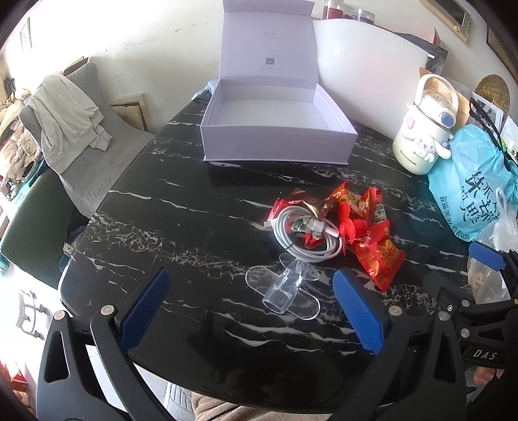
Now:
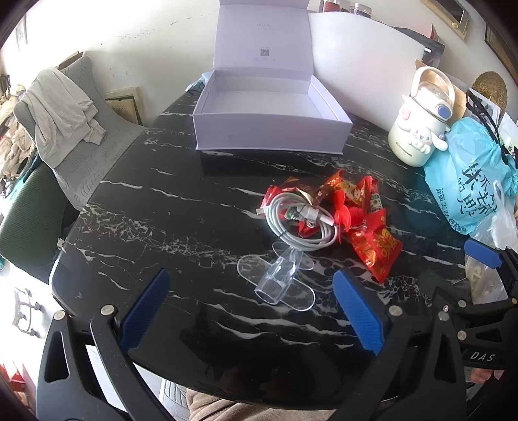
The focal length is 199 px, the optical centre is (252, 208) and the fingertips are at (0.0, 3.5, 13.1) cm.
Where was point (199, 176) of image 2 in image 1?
[207, 188]
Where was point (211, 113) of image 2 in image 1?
[219, 125]
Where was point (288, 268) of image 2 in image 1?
[295, 279]
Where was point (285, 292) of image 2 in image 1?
[291, 302]
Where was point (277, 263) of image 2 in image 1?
[284, 274]
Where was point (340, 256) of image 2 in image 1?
[344, 266]
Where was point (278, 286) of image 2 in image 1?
[285, 296]
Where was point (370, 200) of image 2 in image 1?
[375, 211]
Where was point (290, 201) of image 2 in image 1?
[297, 214]
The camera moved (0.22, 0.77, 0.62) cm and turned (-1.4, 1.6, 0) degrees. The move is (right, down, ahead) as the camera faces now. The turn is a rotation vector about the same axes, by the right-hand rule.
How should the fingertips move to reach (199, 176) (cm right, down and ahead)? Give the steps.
Match in image 1: (207, 188)
Lens distortion: small
With the camera's turn undone = (207, 188) rotated by (1.4, -1.6, 0) degrees = (201, 183)
Shift in y = 183 - 176 = 7 px, too small to triangulate
Estimated depth ≈ 24.2 cm
Right of the camera ≈ -6.6 cm
Down from the camera ≈ -3.9 cm
Offset = (right, down, depth) - fingertips = (-6.6, -3.9, 24.2) - (0.0, 3.5, 13.1) = (-6.6, -7.4, 11.1) cm
Is that point where the fingertips would close? no
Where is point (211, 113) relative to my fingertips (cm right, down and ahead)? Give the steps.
Match in image 1: (219, 125)
Lens distortion: too large to triangulate
Estimated depth ≈ 22.7 cm
Right of the camera ≈ -5.1 cm
Down from the camera ≈ -11.8 cm
Offset = (right, down, depth) - fingertips = (-5.1, -11.8, 22.7) - (0.0, 3.5, 13.1) = (-5.1, -15.3, 9.6) cm
Is that point where the fingertips would close? no
